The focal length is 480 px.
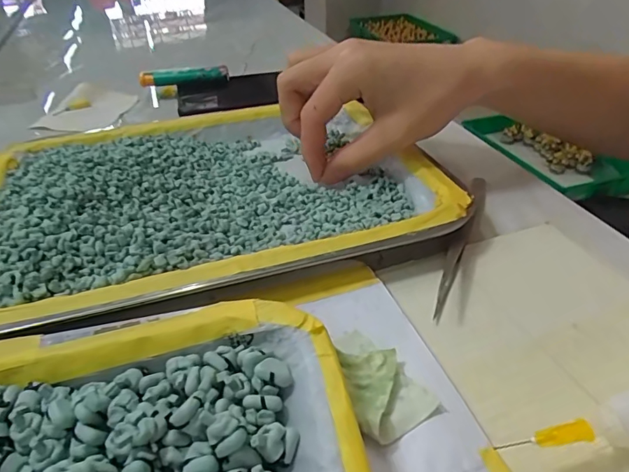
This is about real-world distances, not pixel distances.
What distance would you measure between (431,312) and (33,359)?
0.521 ft

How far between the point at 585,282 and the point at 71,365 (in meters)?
0.227

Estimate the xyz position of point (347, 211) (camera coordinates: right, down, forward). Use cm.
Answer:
(1.9, -1.4, 27.3)

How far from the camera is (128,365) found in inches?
6.83

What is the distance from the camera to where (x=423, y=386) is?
17.5 cm

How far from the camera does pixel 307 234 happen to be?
0.835 ft

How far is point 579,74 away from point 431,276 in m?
0.172

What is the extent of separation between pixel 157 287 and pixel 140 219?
0.169ft

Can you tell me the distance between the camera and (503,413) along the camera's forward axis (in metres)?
0.171

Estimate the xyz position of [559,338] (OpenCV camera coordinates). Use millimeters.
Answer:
(100, 42, 200)

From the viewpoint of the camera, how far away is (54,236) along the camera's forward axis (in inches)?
8.67

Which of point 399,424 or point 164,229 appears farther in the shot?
point 164,229

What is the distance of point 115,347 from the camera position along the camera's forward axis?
0.174 m

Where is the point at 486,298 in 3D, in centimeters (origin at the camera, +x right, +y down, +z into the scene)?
(7.8, 2.8, 21.9)

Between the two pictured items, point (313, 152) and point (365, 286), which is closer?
point (365, 286)

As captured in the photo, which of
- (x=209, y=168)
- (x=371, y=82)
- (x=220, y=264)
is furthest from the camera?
(x=209, y=168)

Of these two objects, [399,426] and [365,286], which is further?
[365,286]

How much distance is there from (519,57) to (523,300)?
147 mm

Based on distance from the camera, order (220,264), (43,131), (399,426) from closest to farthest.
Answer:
(399,426) → (220,264) → (43,131)

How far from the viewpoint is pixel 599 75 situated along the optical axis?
30.3 centimetres

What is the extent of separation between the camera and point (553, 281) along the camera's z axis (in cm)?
23.2

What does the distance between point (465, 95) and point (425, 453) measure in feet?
0.636

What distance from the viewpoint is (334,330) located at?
0.645ft
